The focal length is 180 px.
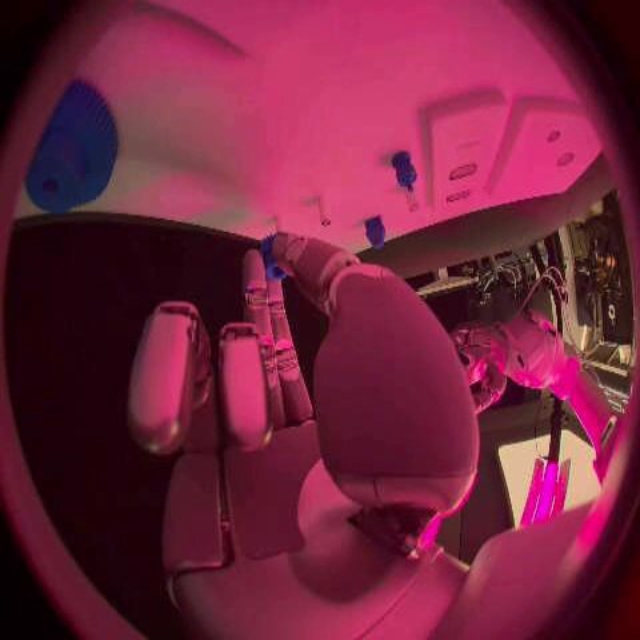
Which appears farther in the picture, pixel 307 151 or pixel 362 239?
pixel 362 239

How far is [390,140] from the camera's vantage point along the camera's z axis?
8.5 centimetres

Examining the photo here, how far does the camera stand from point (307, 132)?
0.078m

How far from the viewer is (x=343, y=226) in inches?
7.32

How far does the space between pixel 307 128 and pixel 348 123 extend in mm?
22

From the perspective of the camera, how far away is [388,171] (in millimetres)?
112

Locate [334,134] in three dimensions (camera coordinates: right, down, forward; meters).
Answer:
(0.010, -0.083, 0.080)

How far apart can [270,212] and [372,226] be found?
10.4 centimetres

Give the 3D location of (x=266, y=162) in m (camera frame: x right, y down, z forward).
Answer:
(-0.030, -0.076, 0.091)

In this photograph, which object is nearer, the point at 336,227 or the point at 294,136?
the point at 294,136

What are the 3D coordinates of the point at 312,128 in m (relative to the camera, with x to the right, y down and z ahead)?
(-0.002, -0.081, 0.075)

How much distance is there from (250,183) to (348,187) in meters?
0.075

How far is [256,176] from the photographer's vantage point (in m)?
0.099

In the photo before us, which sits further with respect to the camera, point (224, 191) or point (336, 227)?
point (336, 227)

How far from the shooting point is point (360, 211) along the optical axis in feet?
0.533

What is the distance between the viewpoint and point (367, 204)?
0.152 metres

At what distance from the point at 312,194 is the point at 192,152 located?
0.088 m

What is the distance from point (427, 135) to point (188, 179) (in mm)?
149

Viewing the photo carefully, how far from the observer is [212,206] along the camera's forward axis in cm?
11.1

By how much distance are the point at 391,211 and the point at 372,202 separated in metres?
0.033

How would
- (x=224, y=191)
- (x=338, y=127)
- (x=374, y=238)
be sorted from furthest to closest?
1. (x=374, y=238)
2. (x=224, y=191)
3. (x=338, y=127)

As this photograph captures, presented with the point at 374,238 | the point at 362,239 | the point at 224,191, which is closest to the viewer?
the point at 224,191

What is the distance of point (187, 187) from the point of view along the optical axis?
0.282 feet
